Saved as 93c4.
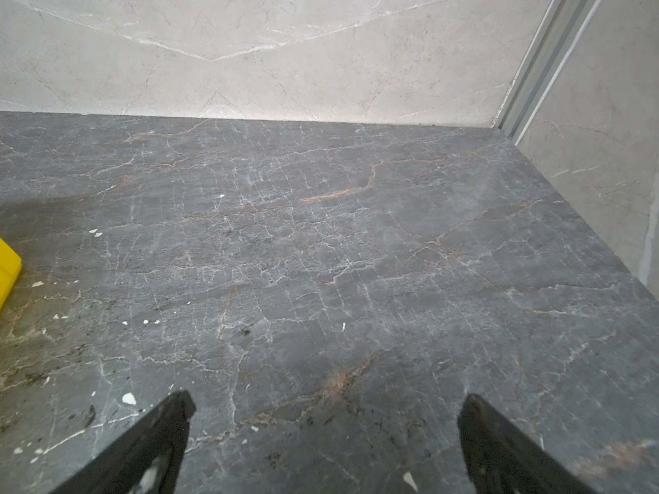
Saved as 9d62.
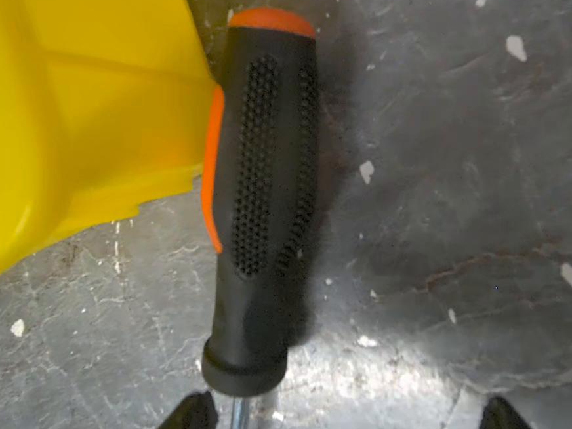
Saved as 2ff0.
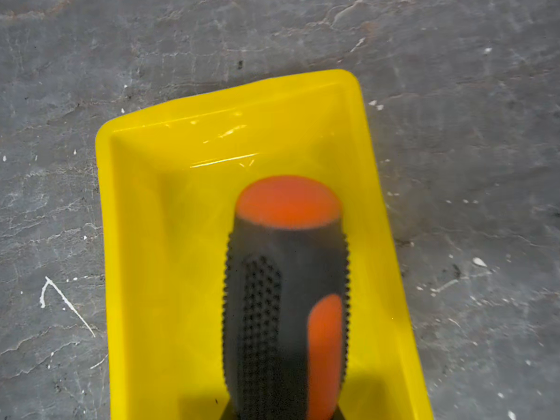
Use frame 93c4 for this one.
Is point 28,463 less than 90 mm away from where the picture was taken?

No.

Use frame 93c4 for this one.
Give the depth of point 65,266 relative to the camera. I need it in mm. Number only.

212

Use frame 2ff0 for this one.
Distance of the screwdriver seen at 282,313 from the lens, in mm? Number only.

61

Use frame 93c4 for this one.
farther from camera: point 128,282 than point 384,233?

No.

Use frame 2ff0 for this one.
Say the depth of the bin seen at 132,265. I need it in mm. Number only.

208

